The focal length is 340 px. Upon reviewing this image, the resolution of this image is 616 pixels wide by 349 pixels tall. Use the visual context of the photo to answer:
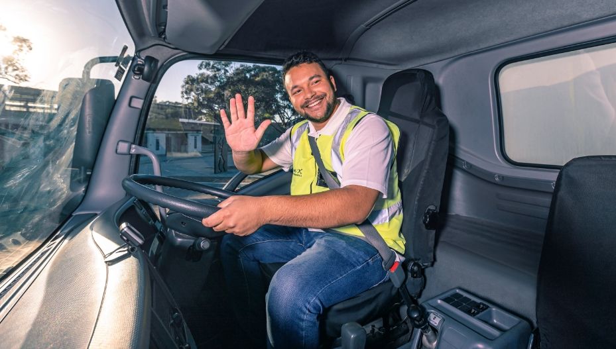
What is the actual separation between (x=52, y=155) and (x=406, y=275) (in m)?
1.62

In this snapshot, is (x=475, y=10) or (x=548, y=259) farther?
(x=475, y=10)

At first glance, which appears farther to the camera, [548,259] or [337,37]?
[337,37]

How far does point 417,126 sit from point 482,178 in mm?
887

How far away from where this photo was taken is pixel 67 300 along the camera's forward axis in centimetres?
87

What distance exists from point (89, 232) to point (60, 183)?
1.37 feet

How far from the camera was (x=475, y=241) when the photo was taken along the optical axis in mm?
1936

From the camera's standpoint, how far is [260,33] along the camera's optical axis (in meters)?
2.16

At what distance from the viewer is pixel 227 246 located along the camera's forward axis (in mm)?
1901

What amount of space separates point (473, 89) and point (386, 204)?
127 cm

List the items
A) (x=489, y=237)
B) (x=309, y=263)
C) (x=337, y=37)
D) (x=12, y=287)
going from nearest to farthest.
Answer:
(x=12, y=287)
(x=309, y=263)
(x=489, y=237)
(x=337, y=37)

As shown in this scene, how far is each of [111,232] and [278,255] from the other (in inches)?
31.0

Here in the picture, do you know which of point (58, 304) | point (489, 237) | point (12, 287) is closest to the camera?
point (58, 304)

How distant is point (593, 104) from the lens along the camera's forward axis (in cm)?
183

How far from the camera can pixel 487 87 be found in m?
2.26

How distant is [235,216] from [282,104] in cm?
138

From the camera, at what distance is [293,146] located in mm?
2074

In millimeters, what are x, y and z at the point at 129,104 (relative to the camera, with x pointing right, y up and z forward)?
(-1038, 409, 1999)

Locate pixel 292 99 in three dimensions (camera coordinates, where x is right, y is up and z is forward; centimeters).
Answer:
(-9, 41, 189)

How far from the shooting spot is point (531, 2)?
1.77 metres

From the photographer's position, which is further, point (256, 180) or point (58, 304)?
point (256, 180)

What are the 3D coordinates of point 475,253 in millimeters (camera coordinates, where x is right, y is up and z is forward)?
(850, -400, 1740)

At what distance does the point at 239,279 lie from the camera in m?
1.84
